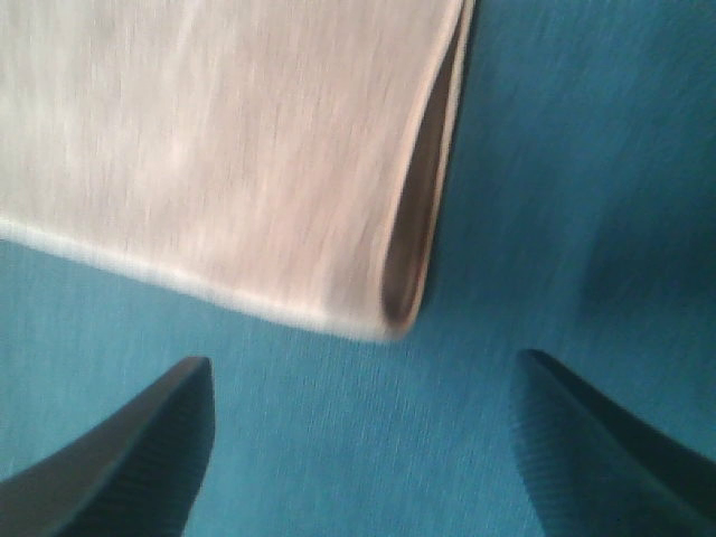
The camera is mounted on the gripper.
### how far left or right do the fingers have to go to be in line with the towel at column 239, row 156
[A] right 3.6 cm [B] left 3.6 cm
[B]

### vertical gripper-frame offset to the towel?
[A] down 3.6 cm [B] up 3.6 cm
[B]

